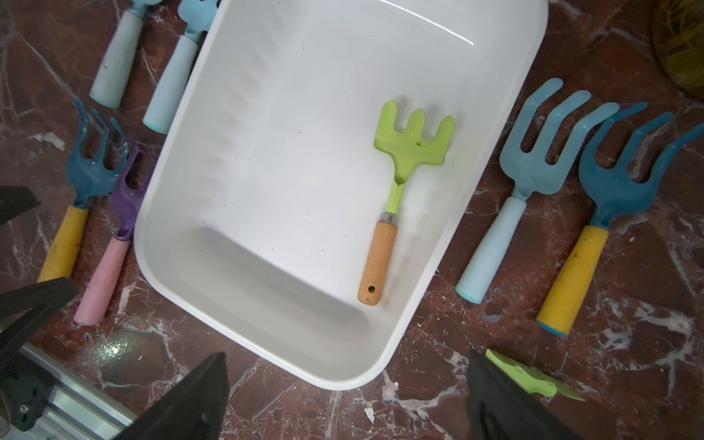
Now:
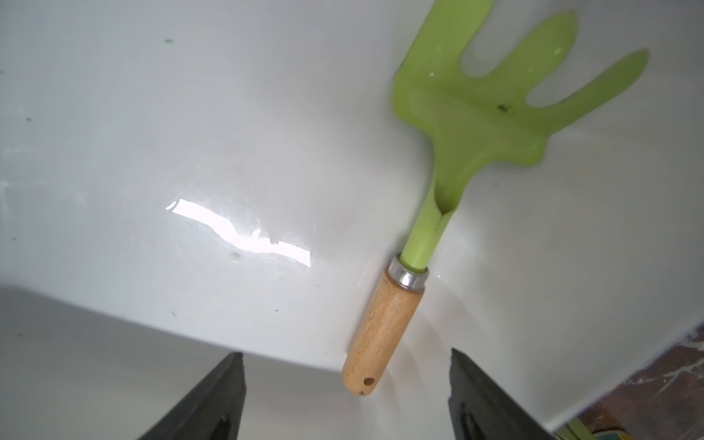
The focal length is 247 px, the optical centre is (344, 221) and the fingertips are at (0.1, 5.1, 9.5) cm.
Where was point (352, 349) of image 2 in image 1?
[363, 276]
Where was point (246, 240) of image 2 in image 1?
[314, 207]
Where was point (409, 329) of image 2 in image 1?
[394, 257]
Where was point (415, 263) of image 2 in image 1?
[390, 210]
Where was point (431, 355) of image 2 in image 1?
[405, 268]
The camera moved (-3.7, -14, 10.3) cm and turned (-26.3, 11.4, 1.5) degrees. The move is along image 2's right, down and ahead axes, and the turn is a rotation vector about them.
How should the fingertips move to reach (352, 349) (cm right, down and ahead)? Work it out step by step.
Match in image 1: (363, 276)
Lens distortion: small
Corrected for the turn = (363, 276) rotated by (26.3, -11.4, -1.5) degrees = (313, 160)
Shift in y = 160 - 349 = -189 px
Pixels from centre = 160 - 221 = -61 px
Depth = (focal length * move down - pixels from centre * move ahead) / shift = (247 * (-14) - (-61) * 10.3) / (-189) = (-3458 - (-628.3)) / (-189) = -2829.7 / (-189) = 15.0 cm
Right of the camera: about 0.5 cm
Down from the camera: about 7.2 cm
Offset = (right, down, depth) - fingertips = (0.5, 7.2, 15.0) - (0.1, 5.1, 9.5) = (0.4, 2.1, 5.5) cm
Would the fingertips close on that exact spot? no
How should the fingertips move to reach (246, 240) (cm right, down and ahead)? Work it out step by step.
Match in image 1: (314, 207)
Lens distortion: small
Corrected for the turn = (314, 207) rotated by (26.3, -11.4, -1.5) degrees = (250, 78)
Shift in y = 78 - 240 = -162 px
Pixels from centre = 78 - 221 = -143 px
Depth = (focal length * move down - pixels from centre * move ahead) / shift = (247 * (-14) - (-143) * 10.3) / (-162) = (-3458 - (-1472.9)) / (-162) = -1985.1 / (-162) = 12.3 cm
Right of the camera = (x - centre x) * depth / focal length = (246 - 344) * 12.3 / 247 = -4.9 cm
Down from the camera = (y - centre y) * depth / focal length = (240 - 221) * 12.3 / 247 = 0.9 cm
Offset = (right, down, depth) - fingertips = (-4.9, 0.9, 12.3) - (0.1, 5.1, 9.5) = (-5.0, -4.2, 2.8) cm
Would the fingertips close on that exact spot? no
